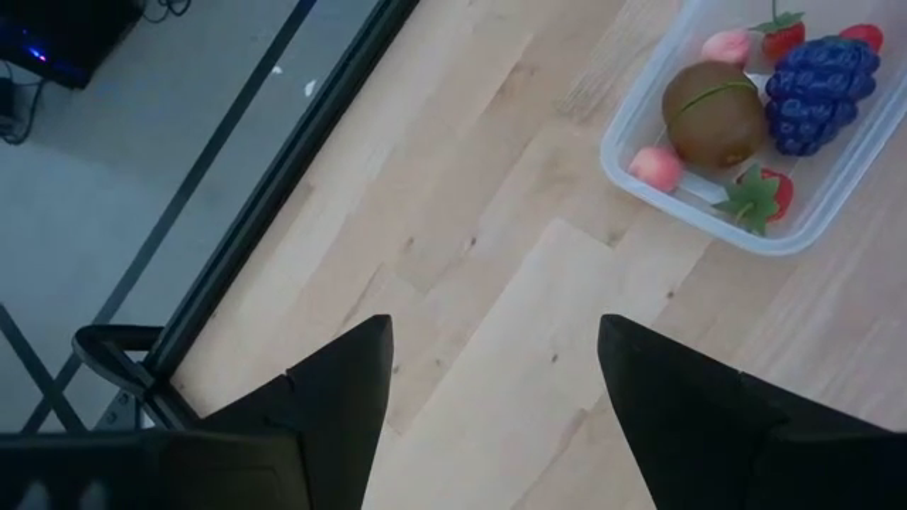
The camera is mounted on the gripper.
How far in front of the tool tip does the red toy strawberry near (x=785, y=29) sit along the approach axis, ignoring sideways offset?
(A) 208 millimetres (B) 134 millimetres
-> (A)
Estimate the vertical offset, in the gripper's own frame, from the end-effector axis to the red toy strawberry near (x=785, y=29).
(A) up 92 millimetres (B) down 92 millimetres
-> (A)
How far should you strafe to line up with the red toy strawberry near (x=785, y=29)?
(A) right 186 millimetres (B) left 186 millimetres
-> (A)
